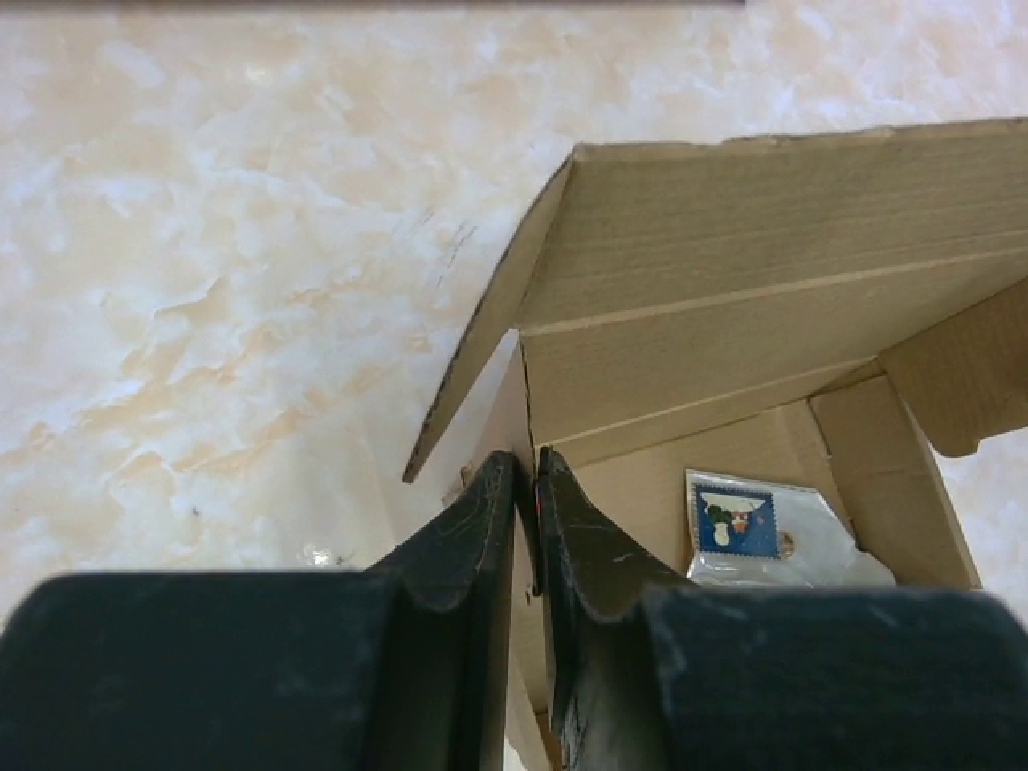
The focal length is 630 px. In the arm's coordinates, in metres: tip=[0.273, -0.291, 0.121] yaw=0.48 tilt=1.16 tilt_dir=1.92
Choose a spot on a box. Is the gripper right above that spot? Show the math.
Box: at (776, 309)
Spot straight below the gripper: (455, 505)
Offset right in the image ~ 0.059 m
Offset up in the image ~ 0.038 m
Image right, in the arm's axes = (cos(yaw), sin(yaw)) = (cos(0.48), sin(0.48)) = (0.887, 0.462)
Image up, in the arm's axes = (-sin(yaw), cos(yaw)) = (-0.462, 0.887)
Move = offset right * image right + offset up * image up = 0.059 * (0.887, 0.462) + 0.038 * (-0.462, 0.887) = (0.035, 0.061) m
Target = tip + move = (0.273, -0.291) + (0.035, 0.061) = (0.308, -0.230) m
Distance to move = sqrt(0.035**2 + 0.061**2) = 0.070 m
Lined up (within 0.02 m)? 0.070 >= 0.02, so no
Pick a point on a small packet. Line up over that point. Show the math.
Small packet: at (762, 534)
Spot straight below the gripper: (455, 505)
Offset right in the image ~ 0.132 m
Offset up in the image ~ -0.011 m
Image right, in the arm's axes = (cos(yaw), sin(yaw)) = (cos(0.48), sin(0.48)) = (0.887, 0.462)
Image up, in the arm's axes = (-sin(yaw), cos(yaw)) = (-0.462, 0.887)
Move = offset right * image right + offset up * image up = 0.132 * (0.887, 0.462) + (-0.011) * (-0.462, 0.887) = (0.122, 0.051) m
Target = tip + move = (0.273, -0.291) + (0.122, 0.051) = (0.395, -0.240) m
Distance to move = sqrt(0.122**2 + 0.051**2) = 0.132 m
Already lined up (within 0.02 m)? 0.132 >= 0.02, so no
